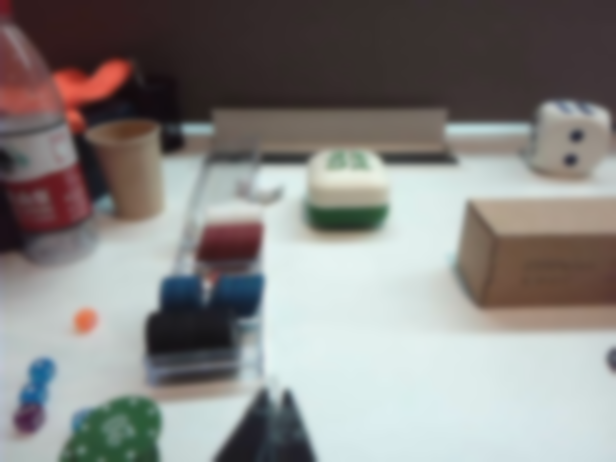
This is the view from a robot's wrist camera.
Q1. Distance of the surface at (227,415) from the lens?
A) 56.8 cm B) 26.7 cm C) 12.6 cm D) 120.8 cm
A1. B

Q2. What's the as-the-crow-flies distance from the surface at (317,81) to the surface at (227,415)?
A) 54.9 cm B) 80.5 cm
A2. A

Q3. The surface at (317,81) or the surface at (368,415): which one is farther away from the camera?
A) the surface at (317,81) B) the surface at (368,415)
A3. A

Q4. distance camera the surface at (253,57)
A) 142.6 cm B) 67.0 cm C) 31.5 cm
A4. B

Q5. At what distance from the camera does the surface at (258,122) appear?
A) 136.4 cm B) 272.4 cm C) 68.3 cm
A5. C

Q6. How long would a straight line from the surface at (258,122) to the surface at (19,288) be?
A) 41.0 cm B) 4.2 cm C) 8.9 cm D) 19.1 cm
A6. A

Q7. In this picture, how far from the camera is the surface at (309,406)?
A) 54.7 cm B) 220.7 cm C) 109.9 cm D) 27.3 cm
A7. D

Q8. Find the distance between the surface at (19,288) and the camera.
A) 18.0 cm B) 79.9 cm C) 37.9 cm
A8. C

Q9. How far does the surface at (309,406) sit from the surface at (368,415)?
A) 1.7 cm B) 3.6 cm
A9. B

